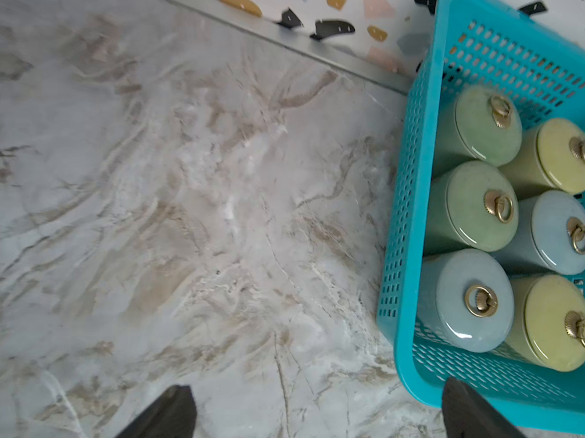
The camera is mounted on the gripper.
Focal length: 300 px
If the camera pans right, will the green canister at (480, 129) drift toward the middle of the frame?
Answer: Yes
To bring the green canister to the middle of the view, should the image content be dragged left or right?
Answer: Left
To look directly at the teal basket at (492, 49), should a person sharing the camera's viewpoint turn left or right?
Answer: Right
